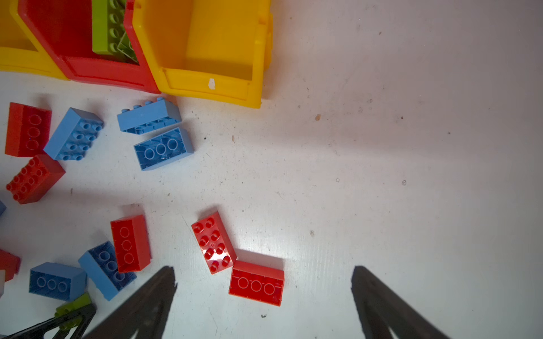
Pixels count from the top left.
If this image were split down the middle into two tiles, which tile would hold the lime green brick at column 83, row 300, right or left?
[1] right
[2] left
2
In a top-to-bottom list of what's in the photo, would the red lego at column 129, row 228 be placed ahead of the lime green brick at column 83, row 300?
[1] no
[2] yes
2
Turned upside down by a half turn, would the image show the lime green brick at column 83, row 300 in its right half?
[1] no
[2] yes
2
